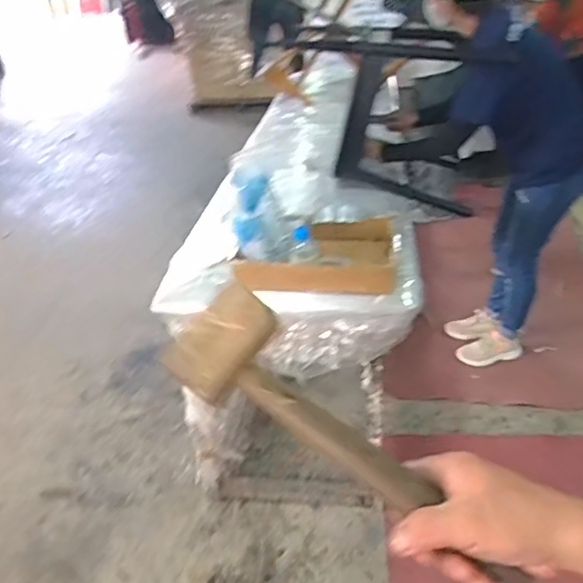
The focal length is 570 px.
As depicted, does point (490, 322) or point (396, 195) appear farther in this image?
point (490, 322)

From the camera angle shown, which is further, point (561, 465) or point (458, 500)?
point (561, 465)

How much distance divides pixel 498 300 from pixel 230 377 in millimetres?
1817

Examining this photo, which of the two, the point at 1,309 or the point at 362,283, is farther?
the point at 1,309

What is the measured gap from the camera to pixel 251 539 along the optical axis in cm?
162.0

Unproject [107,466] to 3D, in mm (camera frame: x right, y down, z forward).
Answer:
(-591, 561, 1899)

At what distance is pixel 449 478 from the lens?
16.08 inches

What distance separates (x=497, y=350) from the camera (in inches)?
81.88

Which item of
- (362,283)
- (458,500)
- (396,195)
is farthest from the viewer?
(396,195)

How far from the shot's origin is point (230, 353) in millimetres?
441

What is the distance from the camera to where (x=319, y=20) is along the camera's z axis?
1.791 m

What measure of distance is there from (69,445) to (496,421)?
1461 mm

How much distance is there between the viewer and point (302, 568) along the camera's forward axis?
151.1cm

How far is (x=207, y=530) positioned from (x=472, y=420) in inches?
36.06

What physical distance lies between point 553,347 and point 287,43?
4.840 ft

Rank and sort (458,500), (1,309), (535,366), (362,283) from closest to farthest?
1. (458,500)
2. (362,283)
3. (535,366)
4. (1,309)

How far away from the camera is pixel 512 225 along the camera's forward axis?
1.821 meters

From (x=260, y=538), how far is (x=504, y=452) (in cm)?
80.6

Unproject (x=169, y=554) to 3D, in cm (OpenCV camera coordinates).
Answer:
(-32.7, 70.5, 158.3)

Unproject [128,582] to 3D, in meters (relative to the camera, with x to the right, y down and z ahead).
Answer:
(-0.419, 0.752, 1.534)

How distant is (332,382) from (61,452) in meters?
0.958

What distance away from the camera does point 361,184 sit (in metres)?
1.767

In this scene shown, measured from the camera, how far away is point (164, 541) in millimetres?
1620
